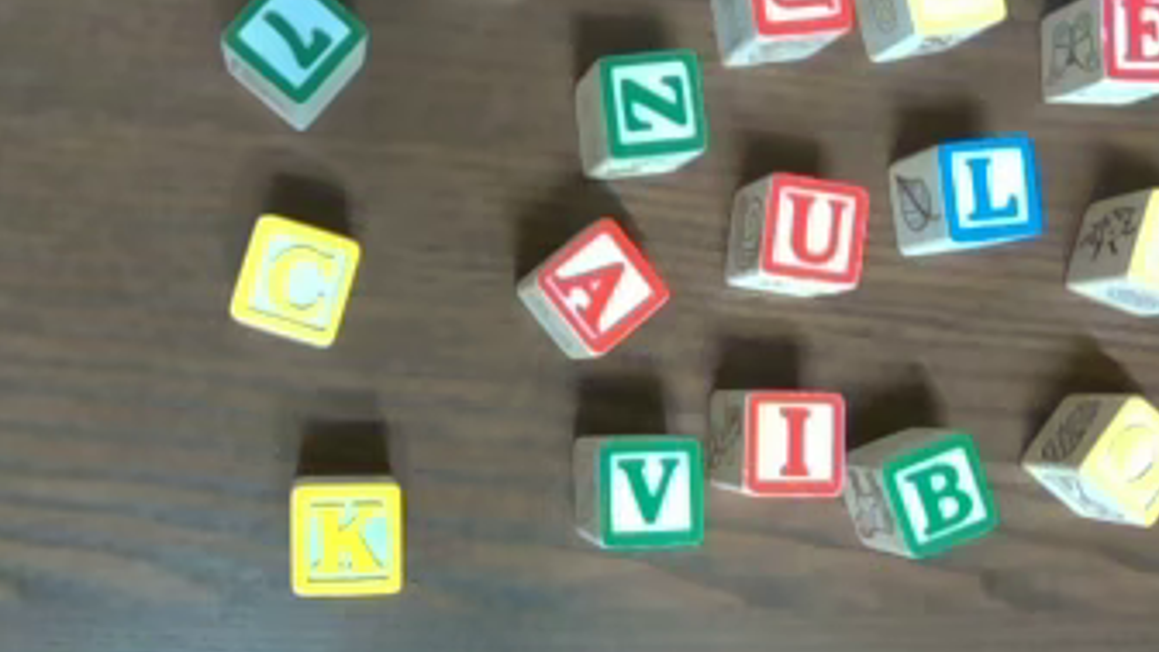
Q1. How wide is the yellow-lettered cube located at (301, 260), for grasping purposes?
A1. 0.030 meters.

Q2. Report the depth value at the yellow-lettered cube located at (301, 260).
A2. 0.308 meters.

